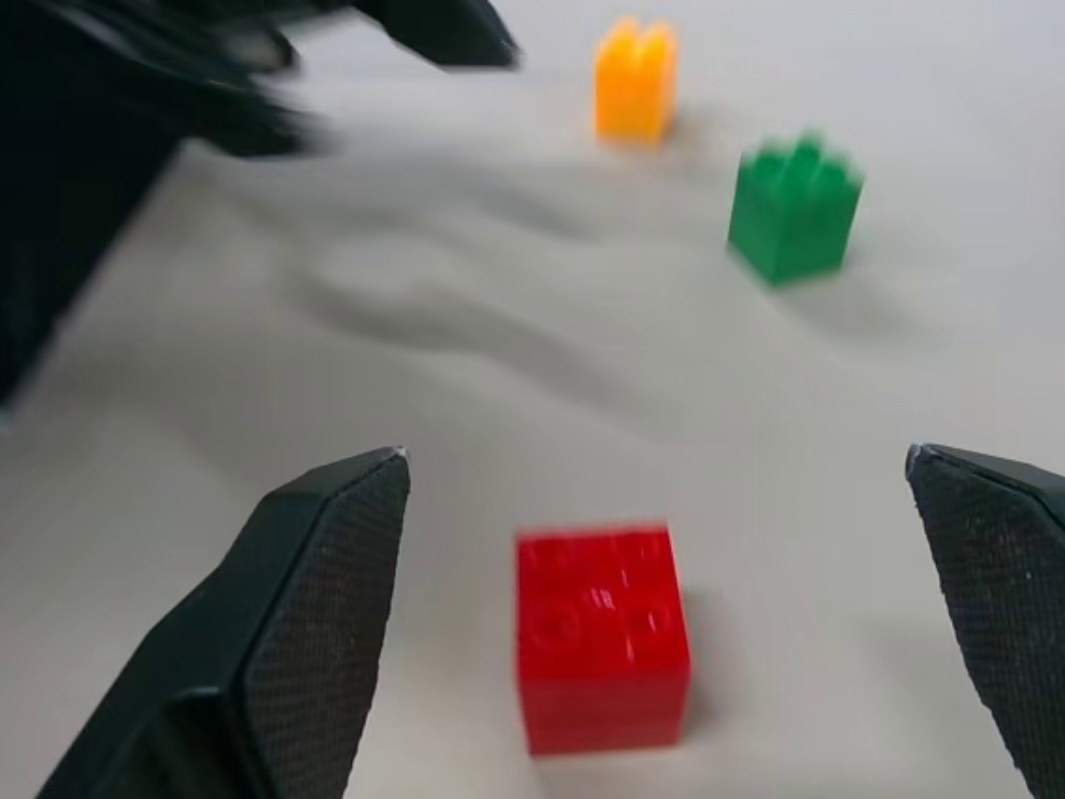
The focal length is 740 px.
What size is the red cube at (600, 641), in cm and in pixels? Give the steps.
Actual span ≈ 4.7 cm
Edge pixels: (591, 527), (610, 751)
Span in pixels = √((610 − 591)² + (751 − 527)²) = 225 px
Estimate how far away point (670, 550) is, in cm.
14.4
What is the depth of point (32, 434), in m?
0.216
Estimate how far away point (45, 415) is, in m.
0.221
